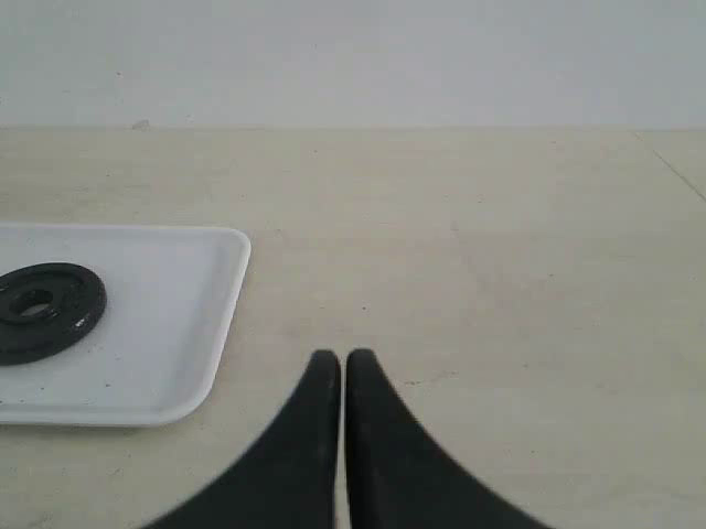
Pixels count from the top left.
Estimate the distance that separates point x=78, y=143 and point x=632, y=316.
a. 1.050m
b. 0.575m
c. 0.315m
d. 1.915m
b
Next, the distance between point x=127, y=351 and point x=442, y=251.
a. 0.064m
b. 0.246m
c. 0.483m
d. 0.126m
b
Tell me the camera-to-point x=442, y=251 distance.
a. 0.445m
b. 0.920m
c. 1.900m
a
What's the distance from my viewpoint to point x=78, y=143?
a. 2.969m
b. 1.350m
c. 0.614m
c
